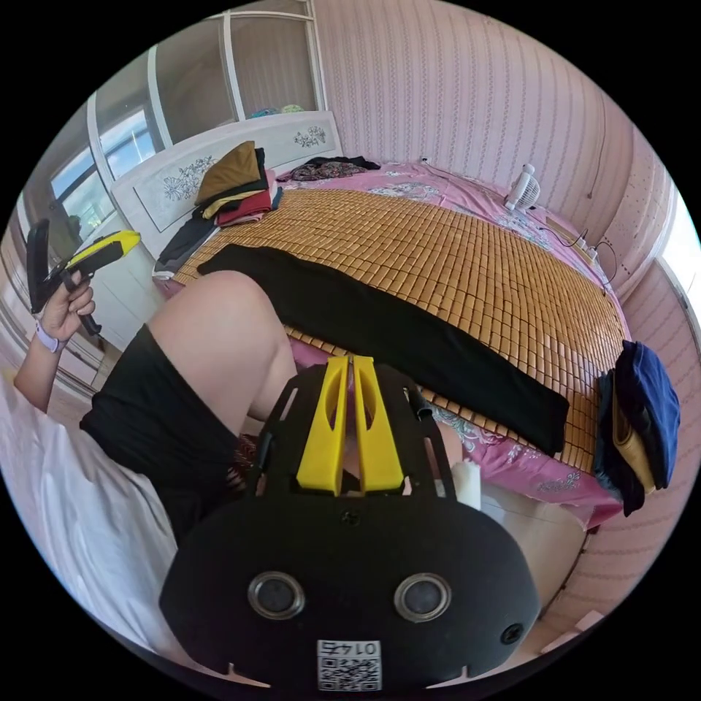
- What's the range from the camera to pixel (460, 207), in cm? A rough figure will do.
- The camera is 78 cm from pixel (460, 207).
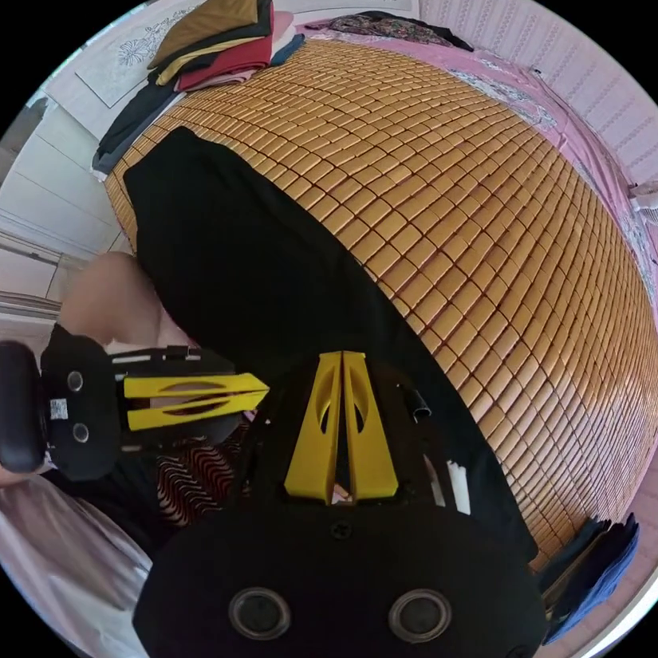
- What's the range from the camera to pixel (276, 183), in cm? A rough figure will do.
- The camera is 28 cm from pixel (276, 183).
